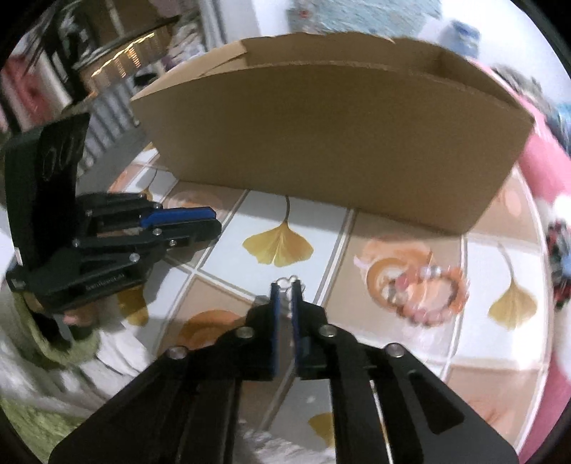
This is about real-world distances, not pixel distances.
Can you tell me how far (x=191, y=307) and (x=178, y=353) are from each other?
9.0 cm

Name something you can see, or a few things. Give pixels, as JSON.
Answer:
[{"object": "charm", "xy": [287, 282]}]

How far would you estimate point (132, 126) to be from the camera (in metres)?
1.751

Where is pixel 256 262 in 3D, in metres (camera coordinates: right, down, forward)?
(-0.020, 0.019, 0.157)

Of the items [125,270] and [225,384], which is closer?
[225,384]

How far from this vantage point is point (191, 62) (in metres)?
0.183

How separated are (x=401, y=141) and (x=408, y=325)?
10.9 centimetres

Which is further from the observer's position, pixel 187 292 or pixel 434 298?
pixel 187 292

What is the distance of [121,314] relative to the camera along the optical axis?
0.151 m

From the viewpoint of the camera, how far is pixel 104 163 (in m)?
1.468

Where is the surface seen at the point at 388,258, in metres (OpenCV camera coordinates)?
(0.073, 0.016, 0.140)

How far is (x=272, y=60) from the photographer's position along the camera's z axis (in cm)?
24.9

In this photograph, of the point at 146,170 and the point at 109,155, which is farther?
the point at 109,155

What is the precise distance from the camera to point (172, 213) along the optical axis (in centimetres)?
14.9

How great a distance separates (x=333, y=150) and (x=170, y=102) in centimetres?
12.2

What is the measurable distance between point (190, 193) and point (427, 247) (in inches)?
8.79

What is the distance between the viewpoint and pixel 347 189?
149 millimetres

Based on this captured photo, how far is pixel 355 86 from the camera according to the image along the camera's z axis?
0.264 ft
